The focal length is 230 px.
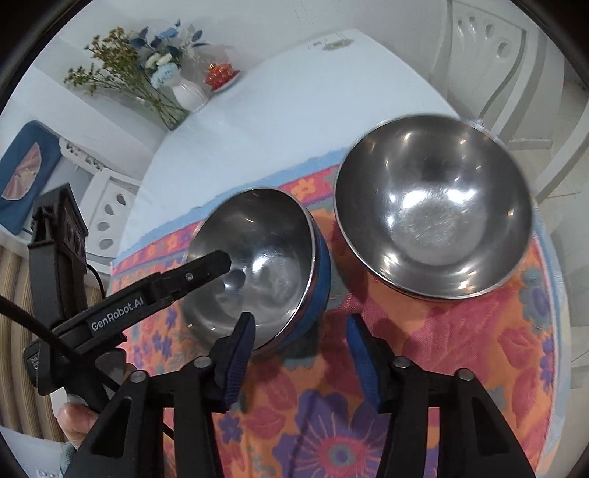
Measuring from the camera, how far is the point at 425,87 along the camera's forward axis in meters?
0.206

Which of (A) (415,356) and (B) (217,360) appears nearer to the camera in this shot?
(B) (217,360)

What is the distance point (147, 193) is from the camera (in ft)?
1.654

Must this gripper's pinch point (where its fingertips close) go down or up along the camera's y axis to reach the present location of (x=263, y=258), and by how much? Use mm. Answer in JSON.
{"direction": "up", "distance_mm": 39}

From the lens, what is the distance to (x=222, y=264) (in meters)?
0.162

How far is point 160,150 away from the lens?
62.4 cm

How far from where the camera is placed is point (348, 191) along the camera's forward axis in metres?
0.128

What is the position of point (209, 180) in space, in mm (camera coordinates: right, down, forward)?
(-140, -130, 331)

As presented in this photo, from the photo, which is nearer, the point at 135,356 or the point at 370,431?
the point at 370,431

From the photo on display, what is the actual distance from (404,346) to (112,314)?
0.175 meters

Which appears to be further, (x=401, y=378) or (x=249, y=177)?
(x=249, y=177)

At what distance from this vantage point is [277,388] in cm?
16.4

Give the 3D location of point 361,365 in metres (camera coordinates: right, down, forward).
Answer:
(0.029, 0.046, 0.089)

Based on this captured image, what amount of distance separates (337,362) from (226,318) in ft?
0.295

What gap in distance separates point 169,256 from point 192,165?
0.690 ft

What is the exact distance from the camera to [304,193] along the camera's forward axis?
21.8cm

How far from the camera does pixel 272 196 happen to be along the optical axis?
153 millimetres

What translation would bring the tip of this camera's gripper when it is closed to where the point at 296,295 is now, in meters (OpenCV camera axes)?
(-0.001, -0.011, 0.037)

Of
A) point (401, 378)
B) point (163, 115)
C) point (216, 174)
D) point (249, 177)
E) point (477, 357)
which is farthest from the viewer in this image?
point (163, 115)

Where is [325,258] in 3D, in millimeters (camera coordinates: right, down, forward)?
(16, -2, 127)

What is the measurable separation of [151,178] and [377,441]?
2.445 feet

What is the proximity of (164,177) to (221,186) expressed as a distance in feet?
0.959

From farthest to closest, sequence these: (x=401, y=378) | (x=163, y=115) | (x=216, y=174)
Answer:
(x=163, y=115) > (x=216, y=174) > (x=401, y=378)

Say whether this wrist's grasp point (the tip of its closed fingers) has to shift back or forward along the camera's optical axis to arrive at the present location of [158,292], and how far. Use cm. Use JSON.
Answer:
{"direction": "back", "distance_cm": 2.6}

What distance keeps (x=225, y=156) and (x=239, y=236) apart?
0.762 feet

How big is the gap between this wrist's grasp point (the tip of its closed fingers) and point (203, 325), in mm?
75

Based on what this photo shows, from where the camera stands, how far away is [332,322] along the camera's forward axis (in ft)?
0.535
